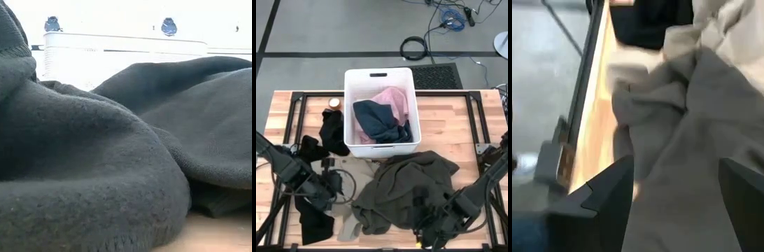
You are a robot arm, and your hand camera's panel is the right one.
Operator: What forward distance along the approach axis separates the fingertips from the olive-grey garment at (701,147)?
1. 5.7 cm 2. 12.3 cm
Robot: 2
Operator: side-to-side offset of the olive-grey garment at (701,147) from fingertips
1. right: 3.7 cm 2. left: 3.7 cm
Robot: 1
